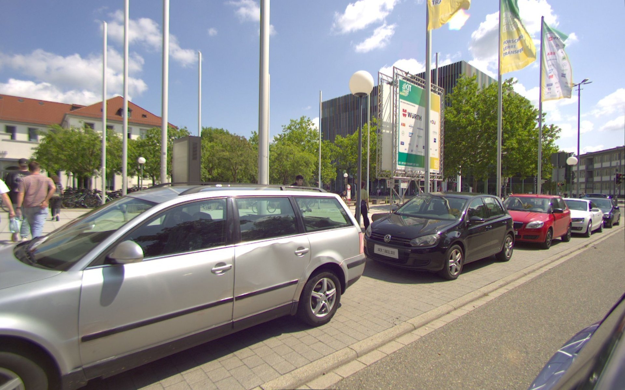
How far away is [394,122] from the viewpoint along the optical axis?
11.7 metres

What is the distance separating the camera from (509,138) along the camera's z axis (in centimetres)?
2570

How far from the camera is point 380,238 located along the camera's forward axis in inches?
236

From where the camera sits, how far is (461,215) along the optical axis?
236 inches

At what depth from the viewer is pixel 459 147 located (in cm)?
3102

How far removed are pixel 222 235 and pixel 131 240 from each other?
1113 millimetres

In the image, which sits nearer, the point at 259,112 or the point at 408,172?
the point at 259,112

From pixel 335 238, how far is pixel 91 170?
20.2 meters

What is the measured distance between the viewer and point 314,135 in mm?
50978

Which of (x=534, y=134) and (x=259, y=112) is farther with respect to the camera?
(x=534, y=134)

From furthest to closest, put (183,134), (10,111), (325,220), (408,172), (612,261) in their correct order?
(10,111) > (183,134) > (325,220) > (408,172) > (612,261)

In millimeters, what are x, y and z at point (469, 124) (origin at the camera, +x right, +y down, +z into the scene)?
(13914, -5560, 27870)

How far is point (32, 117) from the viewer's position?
54863mm

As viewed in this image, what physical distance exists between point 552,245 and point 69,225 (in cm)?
1130

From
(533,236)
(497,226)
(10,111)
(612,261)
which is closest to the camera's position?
(497,226)

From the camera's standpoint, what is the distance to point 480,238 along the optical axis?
6.21 metres

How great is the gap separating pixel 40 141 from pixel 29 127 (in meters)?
46.5

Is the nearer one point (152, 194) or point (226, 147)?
point (152, 194)

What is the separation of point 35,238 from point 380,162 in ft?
32.2

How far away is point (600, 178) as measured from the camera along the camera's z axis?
79.9m

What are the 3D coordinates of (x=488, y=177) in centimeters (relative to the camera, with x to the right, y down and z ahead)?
(1536, -111, 2752)

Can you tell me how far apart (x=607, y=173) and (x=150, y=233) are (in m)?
104

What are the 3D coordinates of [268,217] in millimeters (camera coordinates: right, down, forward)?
(-500, 316, 4021)
